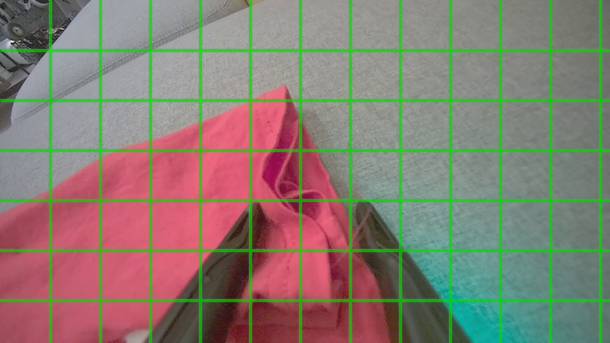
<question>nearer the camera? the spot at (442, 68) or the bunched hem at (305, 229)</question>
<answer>It looks like the bunched hem at (305, 229) is nearer.</answer>
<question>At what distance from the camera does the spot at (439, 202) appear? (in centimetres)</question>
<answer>It's roughly 9.4cm from the lens.</answer>
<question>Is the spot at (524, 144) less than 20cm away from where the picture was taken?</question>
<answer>yes</answer>
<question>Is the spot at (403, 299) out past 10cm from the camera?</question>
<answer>no</answer>
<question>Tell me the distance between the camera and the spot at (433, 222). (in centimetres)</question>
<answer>The depth is 9.1cm.</answer>
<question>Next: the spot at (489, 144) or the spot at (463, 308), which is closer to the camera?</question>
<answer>It looks like the spot at (463, 308) is nearer.</answer>
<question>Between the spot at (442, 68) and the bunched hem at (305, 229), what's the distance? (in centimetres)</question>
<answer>Estimated: 11.9cm.</answer>
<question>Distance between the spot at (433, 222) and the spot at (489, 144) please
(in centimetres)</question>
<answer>About 4.6cm apart.</answer>
